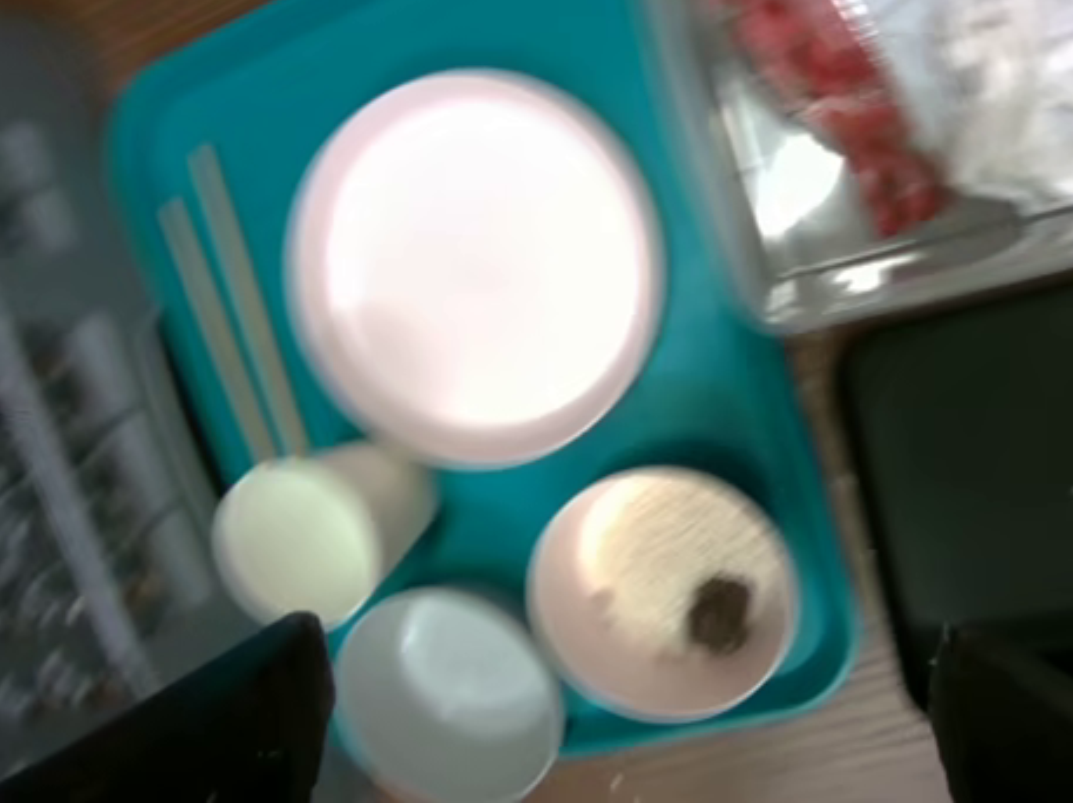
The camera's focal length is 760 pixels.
Q: If rows were numbered upward starting from the bottom edge, which of the small white cup @ [322, 517] or the thin wooden chopstick @ [177, 226] would be in a higher-numbered row?
A: the thin wooden chopstick
Q: Tearing strips off a print of this image starting at its bottom, which of the small white cup @ [322, 517] or the thin wooden chopstick @ [177, 226] is torn away first?
A: the small white cup
